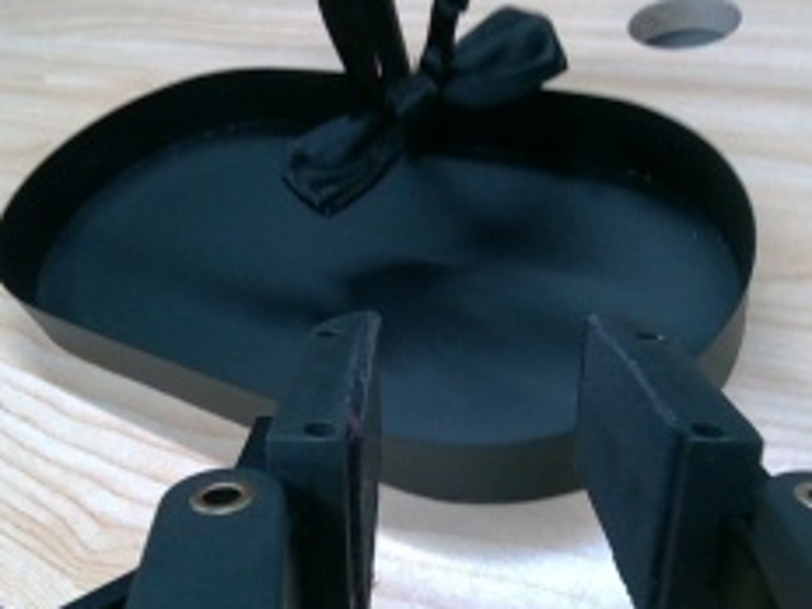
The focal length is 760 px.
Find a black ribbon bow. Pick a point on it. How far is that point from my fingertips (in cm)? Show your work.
Where the fingertips would meet: pixel (479, 394), depth ≈ 11.2 cm
Black ribbon bow: pixel (505, 61), depth ≈ 23.5 cm
Ahead = object depth - fingertip depth = 23.5 - 11.2 = 12.3 cm
Right of the fingertips ≈ 1.8 cm
Down from the fingertips ≈ -9.6 cm
Total distance = √(ahead² + right² + down²) = √(12.3² + 1.8² + (-9.6)²) = 15.7 cm
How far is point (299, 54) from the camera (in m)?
0.417
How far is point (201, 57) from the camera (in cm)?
44.1
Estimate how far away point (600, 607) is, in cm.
18.4
